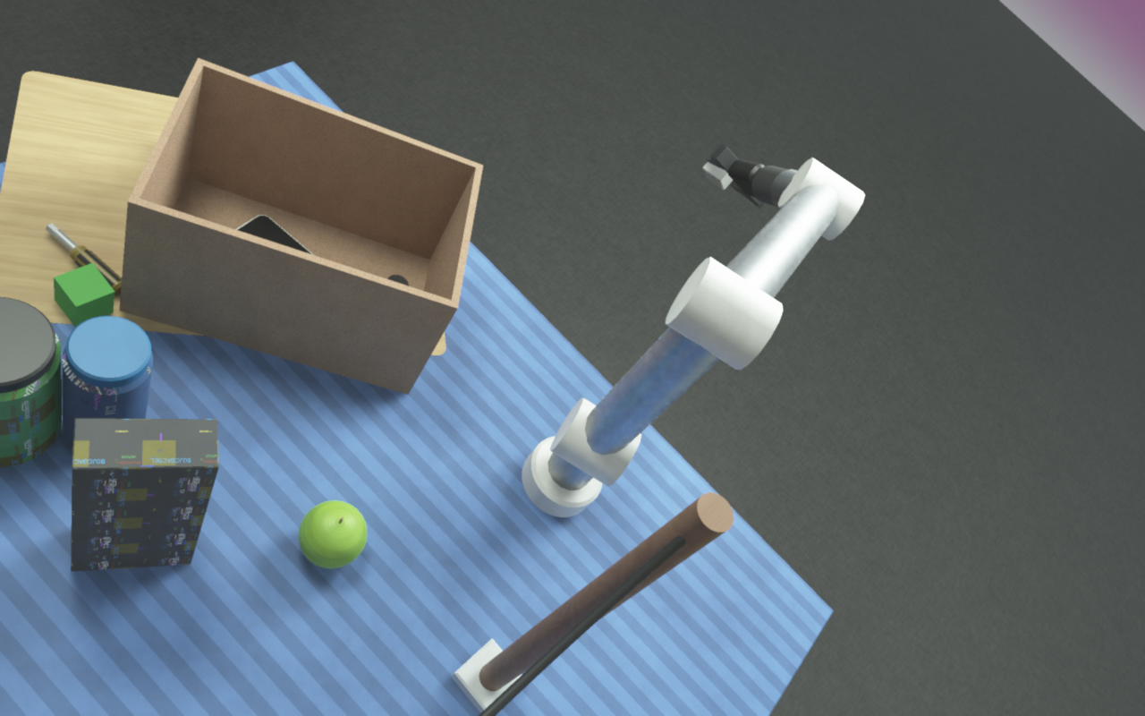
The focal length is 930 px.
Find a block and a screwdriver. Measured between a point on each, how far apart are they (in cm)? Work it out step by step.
Block: at (83, 294), depth ~ 87.7 cm
Screwdriver: at (86, 258), depth ~ 92.0 cm
Offset in the image plane ~ 4.4 cm
Depth offset = 92.0 - 87.7 = 4.3 cm
Distance = sqrt(offset in the image plane**2 + depth offset**2) = sqrt(4.4**2 + 4.3**2) = 6.2 cm
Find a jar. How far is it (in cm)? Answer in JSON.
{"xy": [106, 371], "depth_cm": 73.8}
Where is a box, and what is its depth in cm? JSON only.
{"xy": [139, 490], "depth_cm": 68.0}
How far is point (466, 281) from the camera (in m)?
1.133
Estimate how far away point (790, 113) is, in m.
3.151
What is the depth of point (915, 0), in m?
4.079
